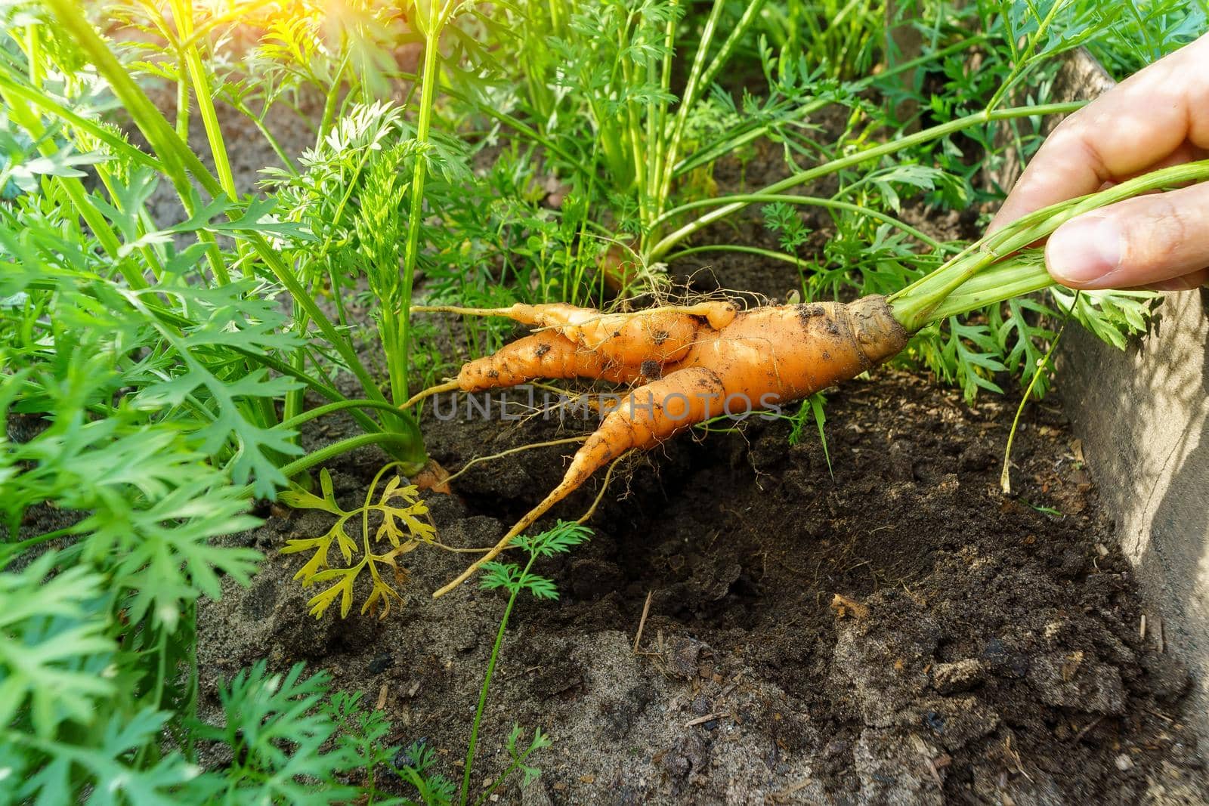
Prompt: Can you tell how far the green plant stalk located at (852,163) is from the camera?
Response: Roughly 337 millimeters.

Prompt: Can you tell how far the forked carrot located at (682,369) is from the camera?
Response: Roughly 339 millimeters.

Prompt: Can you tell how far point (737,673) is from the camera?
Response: Roughly 280 millimeters.

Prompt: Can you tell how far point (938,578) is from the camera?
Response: Roughly 297 millimeters.

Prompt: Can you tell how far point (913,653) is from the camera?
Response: Roughly 276 millimeters.

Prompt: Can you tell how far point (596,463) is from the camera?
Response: Roughly 317 millimeters.

